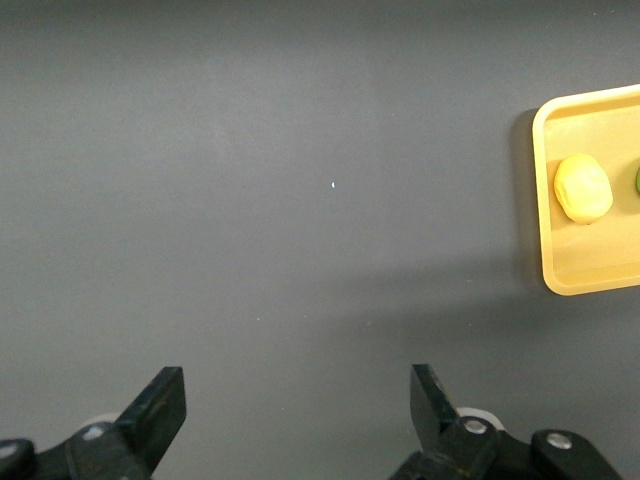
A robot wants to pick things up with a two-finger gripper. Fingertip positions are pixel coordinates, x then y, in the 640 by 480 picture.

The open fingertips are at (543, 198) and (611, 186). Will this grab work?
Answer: Yes

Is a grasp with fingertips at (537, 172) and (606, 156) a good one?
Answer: Yes

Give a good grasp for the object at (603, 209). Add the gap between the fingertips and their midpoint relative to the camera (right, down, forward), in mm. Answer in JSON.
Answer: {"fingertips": [[542, 178], [599, 159]], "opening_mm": 76, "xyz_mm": [318, -96, 493]}

